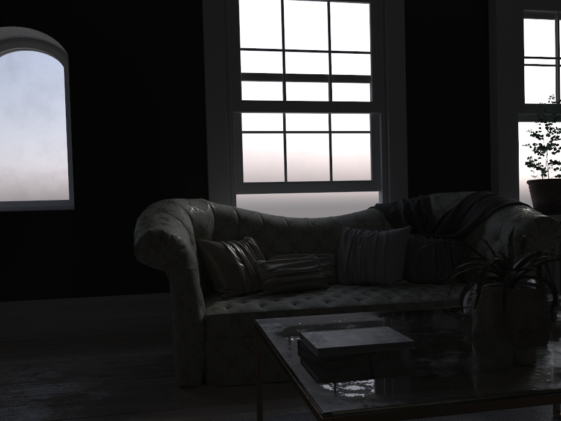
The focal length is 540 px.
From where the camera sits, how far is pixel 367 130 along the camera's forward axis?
198 inches

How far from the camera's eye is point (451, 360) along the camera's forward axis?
5.15ft

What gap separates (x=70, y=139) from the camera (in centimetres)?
484

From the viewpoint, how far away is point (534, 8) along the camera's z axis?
17.3ft

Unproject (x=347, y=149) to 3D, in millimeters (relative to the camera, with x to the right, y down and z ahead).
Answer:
(622, -565, 4996)

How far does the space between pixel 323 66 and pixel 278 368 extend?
9.40 feet

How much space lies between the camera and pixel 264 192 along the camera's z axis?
4819 mm

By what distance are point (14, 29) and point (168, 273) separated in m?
2.88

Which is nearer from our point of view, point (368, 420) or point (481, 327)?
point (368, 420)

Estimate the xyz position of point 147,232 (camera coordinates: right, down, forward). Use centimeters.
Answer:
(-76, 13, 306)

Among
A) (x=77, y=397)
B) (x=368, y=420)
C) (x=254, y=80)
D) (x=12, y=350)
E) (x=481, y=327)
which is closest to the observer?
(x=368, y=420)

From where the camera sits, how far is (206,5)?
4649 millimetres

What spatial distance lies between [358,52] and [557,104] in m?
2.09

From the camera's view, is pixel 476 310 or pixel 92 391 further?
pixel 92 391

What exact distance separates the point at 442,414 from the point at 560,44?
521 centimetres

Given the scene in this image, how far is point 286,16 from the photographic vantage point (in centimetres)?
484

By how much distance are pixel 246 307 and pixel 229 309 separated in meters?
0.11

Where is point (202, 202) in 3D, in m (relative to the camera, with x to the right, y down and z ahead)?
(-0.59, -0.06, 4.05)

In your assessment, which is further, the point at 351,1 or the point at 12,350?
the point at 351,1

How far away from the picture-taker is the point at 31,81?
15.8ft

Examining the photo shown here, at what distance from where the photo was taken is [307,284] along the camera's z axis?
373 cm

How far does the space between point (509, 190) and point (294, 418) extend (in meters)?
3.58

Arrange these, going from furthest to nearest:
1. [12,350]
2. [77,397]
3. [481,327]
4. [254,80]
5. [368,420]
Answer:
[254,80], [12,350], [77,397], [481,327], [368,420]
